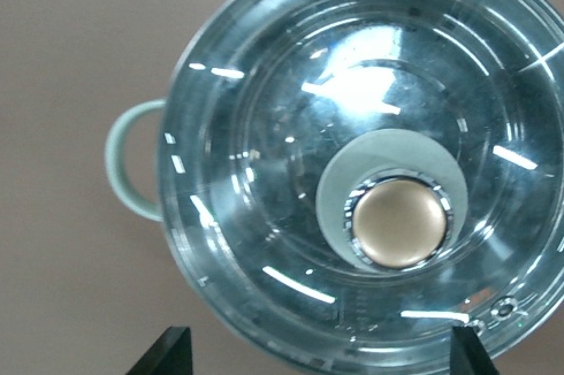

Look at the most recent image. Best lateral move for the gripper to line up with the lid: right.
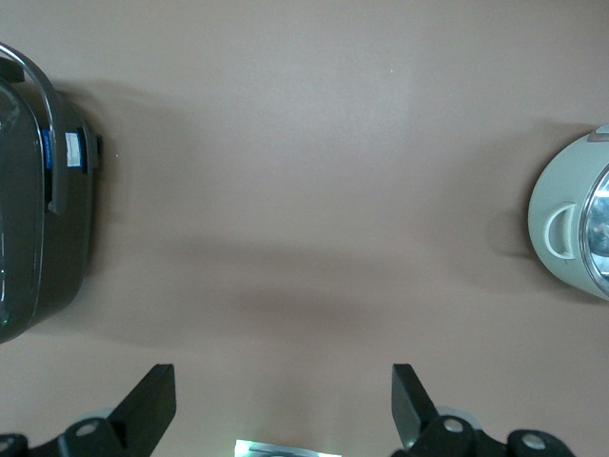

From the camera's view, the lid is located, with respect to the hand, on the left.
